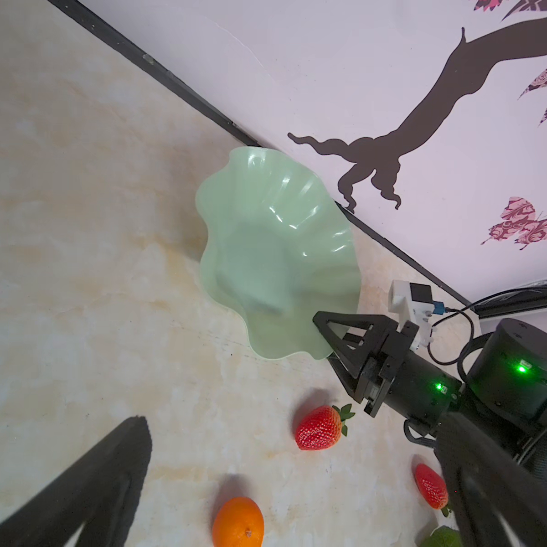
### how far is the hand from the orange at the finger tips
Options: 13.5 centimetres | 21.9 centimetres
21.9 centimetres

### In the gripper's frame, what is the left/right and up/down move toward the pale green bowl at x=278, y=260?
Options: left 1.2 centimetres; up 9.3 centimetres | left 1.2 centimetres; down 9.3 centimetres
left 1.2 centimetres; down 9.3 centimetres

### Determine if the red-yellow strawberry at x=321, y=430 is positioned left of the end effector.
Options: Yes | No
No

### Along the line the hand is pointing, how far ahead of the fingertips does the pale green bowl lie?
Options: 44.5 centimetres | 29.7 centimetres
29.7 centimetres

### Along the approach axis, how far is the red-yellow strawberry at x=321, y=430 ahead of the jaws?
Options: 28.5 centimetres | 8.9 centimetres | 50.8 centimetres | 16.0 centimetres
16.0 centimetres

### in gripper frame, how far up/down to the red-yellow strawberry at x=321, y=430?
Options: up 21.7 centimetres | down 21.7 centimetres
down 21.7 centimetres

